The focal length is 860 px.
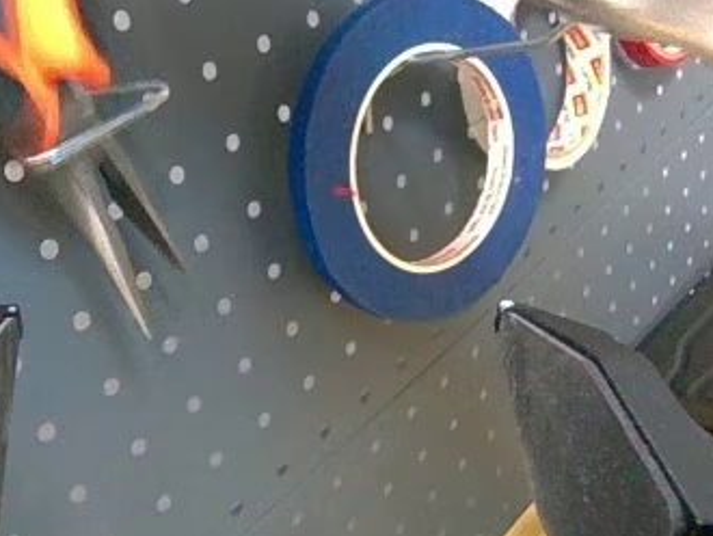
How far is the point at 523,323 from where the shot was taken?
125mm

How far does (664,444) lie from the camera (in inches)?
3.74

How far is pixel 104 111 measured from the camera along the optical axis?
243mm

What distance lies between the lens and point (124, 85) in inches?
9.83

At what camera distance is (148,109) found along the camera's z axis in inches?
9.85

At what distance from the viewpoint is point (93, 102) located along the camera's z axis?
0.239 metres

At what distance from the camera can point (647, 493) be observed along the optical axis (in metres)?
0.092

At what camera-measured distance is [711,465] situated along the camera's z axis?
0.302 ft

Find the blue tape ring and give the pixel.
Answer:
(331, 191)
